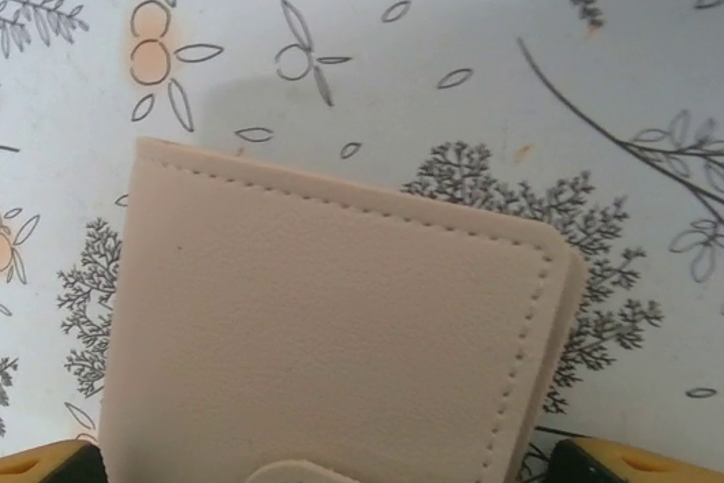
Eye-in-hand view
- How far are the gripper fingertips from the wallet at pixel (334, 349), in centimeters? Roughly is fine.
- Around 3 cm
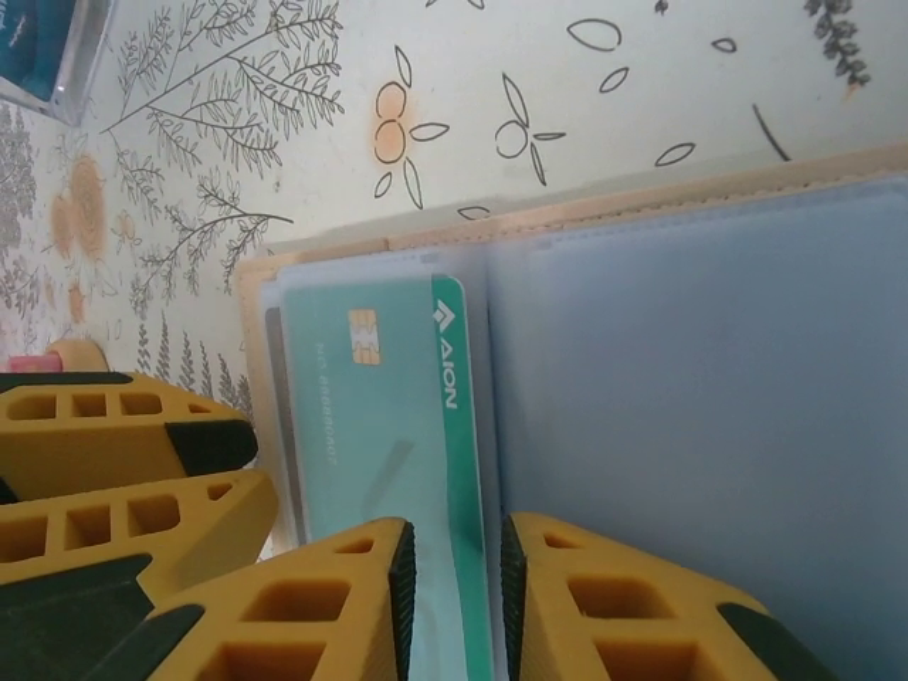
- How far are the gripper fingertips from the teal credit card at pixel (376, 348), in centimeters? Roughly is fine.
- Around 4 cm
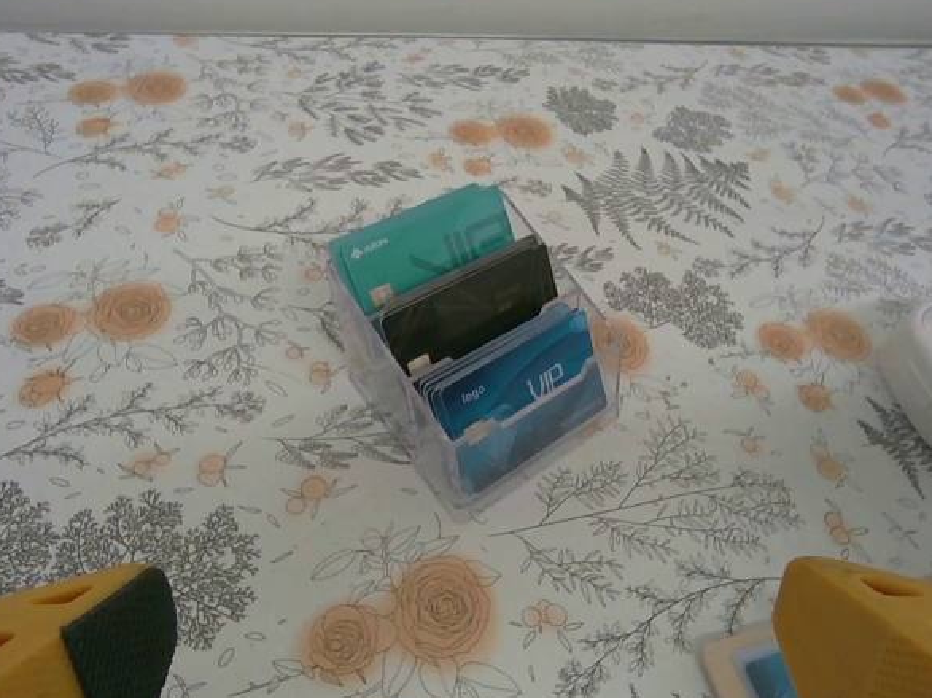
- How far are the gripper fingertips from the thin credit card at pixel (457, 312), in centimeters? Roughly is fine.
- Around 20 cm
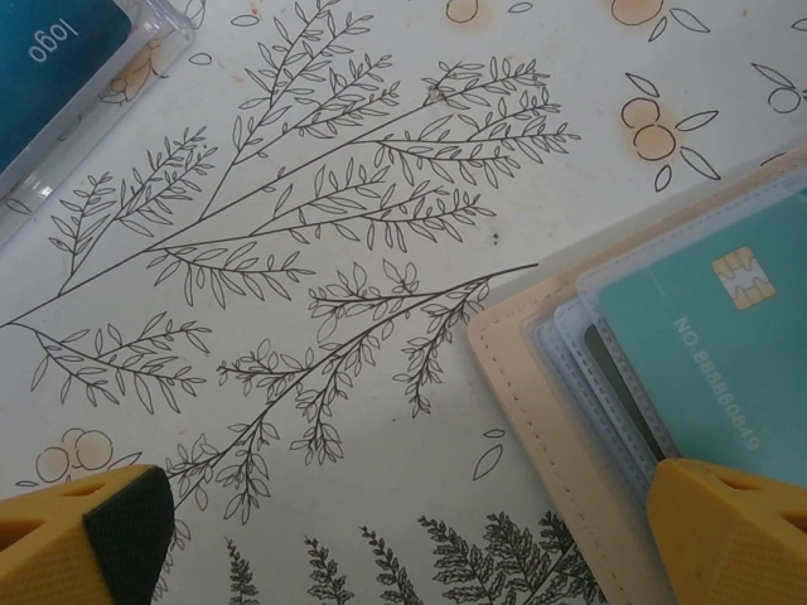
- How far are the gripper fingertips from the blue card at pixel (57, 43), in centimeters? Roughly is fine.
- Around 13 cm
